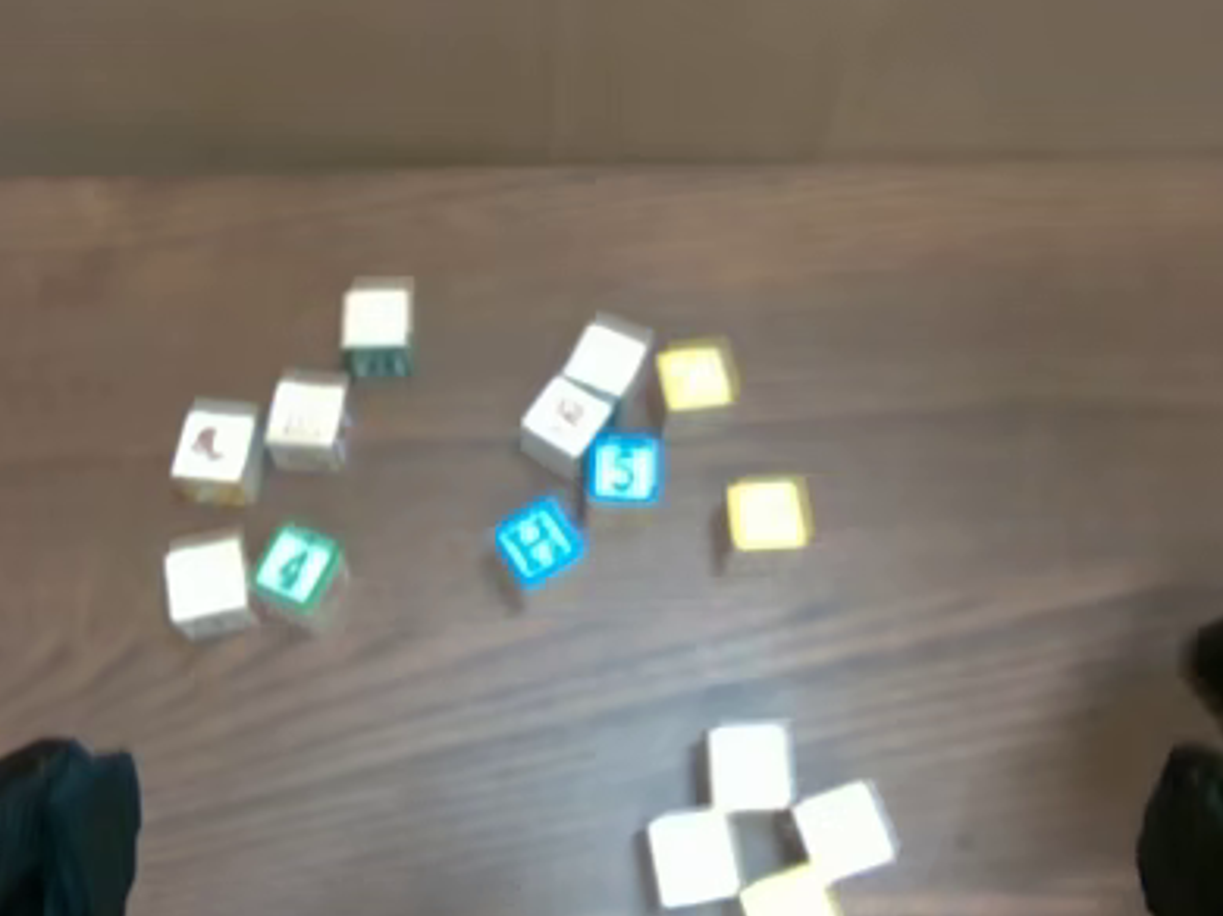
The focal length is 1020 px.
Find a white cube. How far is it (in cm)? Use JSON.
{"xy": [691, 836], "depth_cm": 38.2}
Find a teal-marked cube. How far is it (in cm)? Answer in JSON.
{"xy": [299, 575], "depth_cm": 41.6}
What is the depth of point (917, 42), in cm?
50.1
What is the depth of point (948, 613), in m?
0.458
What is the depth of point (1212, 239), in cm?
56.0
